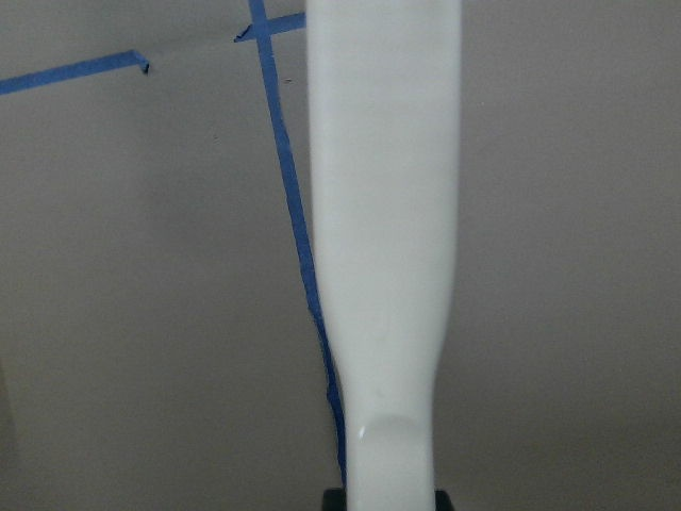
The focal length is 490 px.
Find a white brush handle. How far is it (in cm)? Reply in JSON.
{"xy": [384, 58], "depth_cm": 11.8}
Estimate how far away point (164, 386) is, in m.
0.354
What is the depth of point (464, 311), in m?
0.344
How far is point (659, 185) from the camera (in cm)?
33.3
